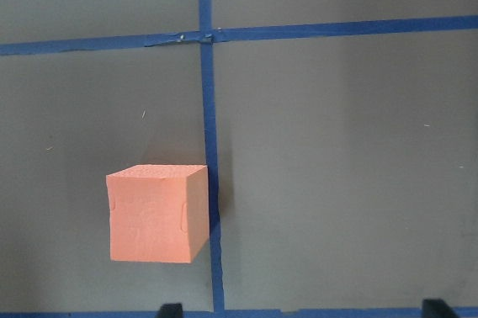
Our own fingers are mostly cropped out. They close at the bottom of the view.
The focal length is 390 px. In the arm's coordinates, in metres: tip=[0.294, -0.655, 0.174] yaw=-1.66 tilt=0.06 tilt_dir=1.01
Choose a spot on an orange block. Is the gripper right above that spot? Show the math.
Orange block: at (160, 214)
Where the gripper would land: (298, 223)
Offset right in the picture ≈ -0.095 m
Offset up in the picture ≈ 0.020 m
Picture right, in the arm's axes = (cos(yaw), sin(yaw)) = (cos(-1.66), sin(-1.66)) = (-0.089, -0.996)
Picture up, in the arm's axes = (-sin(yaw), cos(yaw)) = (0.996, -0.089)
Move = offset right * picture right + offset up * picture up = -0.095 * (-0.089, -0.996) + 0.020 * (0.996, -0.089) = (0.028, 0.093) m
New position = tip + move = (0.294, -0.655) + (0.028, 0.093) = (0.322, -0.562) m
Length of the move = sqrt(0.028^2 + 0.093^2) = 0.097 m
Lined up (within 0.02 m)? 0.097 >= 0.02, so no
